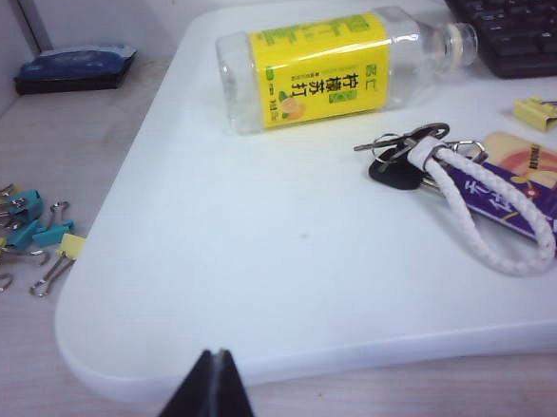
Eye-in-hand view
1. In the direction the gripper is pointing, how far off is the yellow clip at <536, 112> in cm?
The fingertips would draw even with the yellow clip at <536, 112> after a forward move of 19.0 centimetres.
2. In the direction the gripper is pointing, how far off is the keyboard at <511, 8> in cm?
The fingertips would draw even with the keyboard after a forward move of 31.2 centimetres.
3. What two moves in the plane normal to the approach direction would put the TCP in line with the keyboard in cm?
The sideways and vertical offset from the gripper's axis to the keyboard is 20.8 centimetres right and 3.9 centimetres up.
